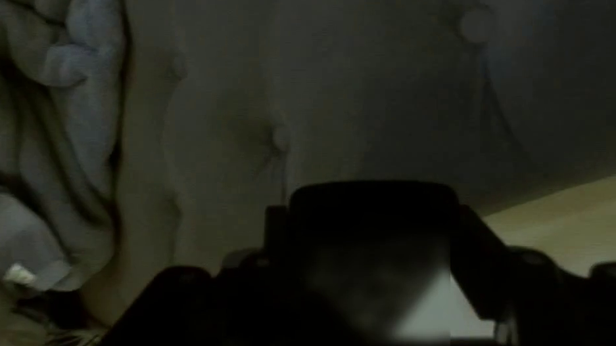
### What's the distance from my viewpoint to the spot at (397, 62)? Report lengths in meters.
In this image, the depth of the spot at (397, 62) is roughly 0.281 meters.

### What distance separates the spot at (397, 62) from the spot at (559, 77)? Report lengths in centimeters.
Measured point to point, the spot at (397, 62) and the spot at (559, 77) are 8.4 centimeters apart.

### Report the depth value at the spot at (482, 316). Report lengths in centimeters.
The camera sees the spot at (482, 316) at a depth of 14.0 centimeters.

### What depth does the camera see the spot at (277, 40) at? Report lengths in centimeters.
In this image, the depth of the spot at (277, 40) is roughly 33.6 centimeters.

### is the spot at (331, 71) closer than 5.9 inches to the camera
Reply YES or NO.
NO

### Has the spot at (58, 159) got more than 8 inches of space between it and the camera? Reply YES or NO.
YES

